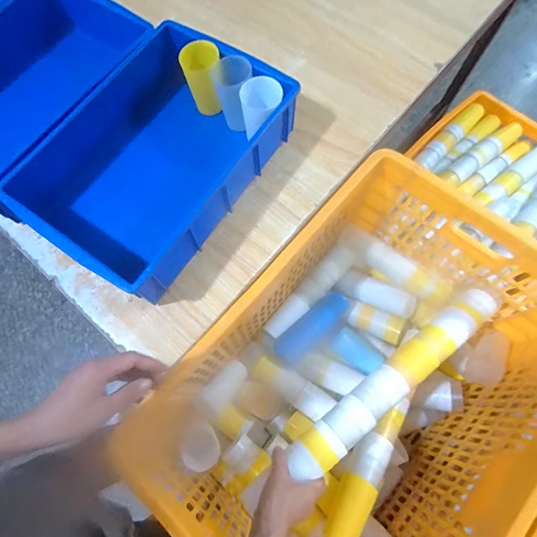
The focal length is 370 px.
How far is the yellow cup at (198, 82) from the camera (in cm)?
61.5
